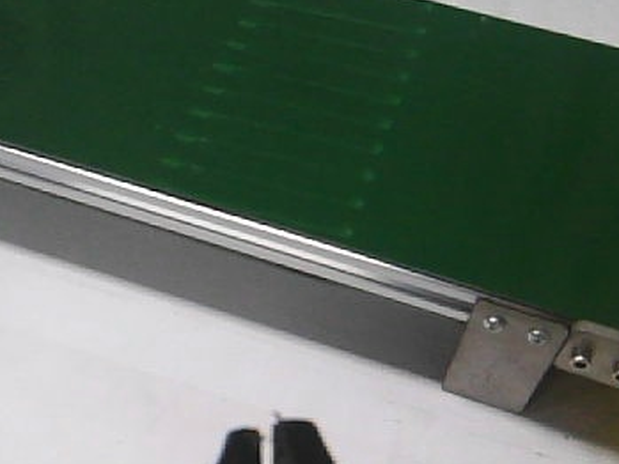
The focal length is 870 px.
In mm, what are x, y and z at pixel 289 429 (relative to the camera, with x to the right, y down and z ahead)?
(-3, 26, 113)

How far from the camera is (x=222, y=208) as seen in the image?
1.075ft

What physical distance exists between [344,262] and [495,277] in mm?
54

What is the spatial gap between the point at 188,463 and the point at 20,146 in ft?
0.462

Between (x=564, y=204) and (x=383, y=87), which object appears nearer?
(x=564, y=204)

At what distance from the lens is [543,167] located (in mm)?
352

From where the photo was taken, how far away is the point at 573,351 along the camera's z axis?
314 mm

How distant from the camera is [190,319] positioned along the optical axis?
1.242 ft

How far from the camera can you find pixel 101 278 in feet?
1.271

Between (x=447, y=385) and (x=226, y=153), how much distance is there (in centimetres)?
13.1

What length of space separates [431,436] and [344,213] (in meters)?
0.099

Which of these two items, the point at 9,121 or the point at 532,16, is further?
the point at 532,16

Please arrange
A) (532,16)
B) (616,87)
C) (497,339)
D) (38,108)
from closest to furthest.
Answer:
(497,339)
(38,108)
(616,87)
(532,16)

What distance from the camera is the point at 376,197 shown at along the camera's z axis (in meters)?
0.337

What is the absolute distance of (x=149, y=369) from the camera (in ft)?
1.188

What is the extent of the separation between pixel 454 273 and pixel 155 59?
0.157 metres

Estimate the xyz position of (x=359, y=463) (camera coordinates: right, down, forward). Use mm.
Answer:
(20, 92, 345)

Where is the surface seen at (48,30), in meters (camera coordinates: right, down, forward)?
(-0.113, -0.087, 0.377)

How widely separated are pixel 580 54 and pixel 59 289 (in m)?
0.251

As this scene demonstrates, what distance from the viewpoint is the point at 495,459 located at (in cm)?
35.0

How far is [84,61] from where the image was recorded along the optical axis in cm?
36.8

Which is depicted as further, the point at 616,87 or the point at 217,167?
the point at 616,87

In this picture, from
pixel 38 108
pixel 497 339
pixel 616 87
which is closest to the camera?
pixel 497 339
